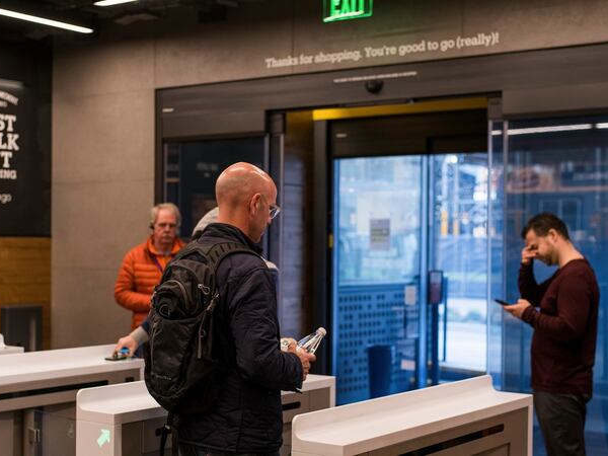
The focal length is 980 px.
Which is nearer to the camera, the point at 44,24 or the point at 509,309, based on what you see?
the point at 509,309

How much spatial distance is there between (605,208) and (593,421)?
1262mm

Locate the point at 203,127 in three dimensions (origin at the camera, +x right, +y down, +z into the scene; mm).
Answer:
(-775, -775, 7524)

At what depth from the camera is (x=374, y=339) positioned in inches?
326

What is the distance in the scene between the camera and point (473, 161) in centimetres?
843

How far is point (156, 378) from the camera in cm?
288

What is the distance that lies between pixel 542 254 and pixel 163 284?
246 cm

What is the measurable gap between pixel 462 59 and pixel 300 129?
196cm

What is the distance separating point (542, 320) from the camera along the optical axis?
4481 mm

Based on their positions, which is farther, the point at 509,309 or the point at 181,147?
the point at 181,147

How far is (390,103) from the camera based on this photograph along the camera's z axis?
6.62 meters

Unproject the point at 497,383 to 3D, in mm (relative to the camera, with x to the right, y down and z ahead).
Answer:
(1214, 979, 6212)

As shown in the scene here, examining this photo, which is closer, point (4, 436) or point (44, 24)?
point (4, 436)

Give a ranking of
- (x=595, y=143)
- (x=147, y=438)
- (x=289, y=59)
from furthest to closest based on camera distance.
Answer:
(x=289, y=59) → (x=595, y=143) → (x=147, y=438)

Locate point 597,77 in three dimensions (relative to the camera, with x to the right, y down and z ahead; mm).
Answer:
(1724, -885, 5820)

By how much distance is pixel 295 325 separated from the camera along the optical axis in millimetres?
7767

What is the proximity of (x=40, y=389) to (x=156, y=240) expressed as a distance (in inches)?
70.7

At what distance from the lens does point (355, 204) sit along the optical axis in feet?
27.1

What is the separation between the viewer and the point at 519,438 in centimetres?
363

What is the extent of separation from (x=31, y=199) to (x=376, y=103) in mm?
3291

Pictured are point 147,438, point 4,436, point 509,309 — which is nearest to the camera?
point 147,438

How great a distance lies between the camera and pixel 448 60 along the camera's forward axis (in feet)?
20.9

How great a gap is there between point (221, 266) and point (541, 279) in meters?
3.65
